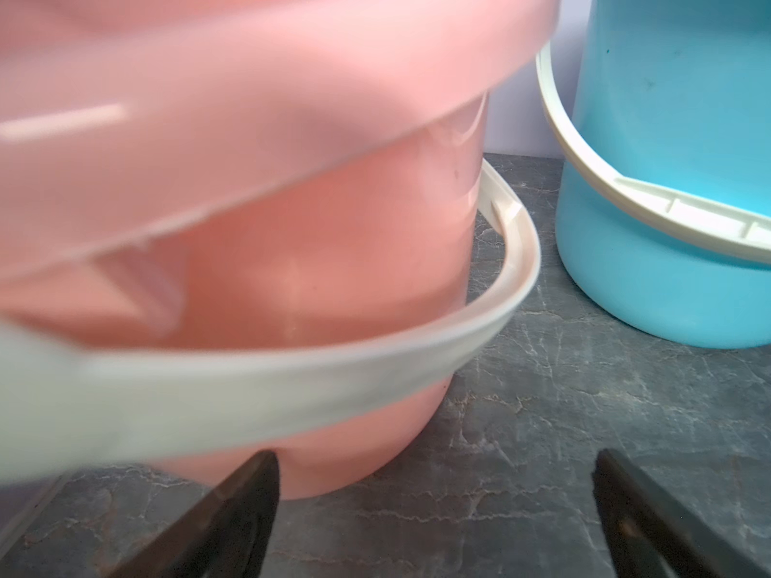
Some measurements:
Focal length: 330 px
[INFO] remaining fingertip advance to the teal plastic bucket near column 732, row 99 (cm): 6.7
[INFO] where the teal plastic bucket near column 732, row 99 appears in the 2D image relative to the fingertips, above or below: above
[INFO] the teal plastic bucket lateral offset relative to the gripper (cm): right by 10.7
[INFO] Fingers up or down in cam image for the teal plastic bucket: up
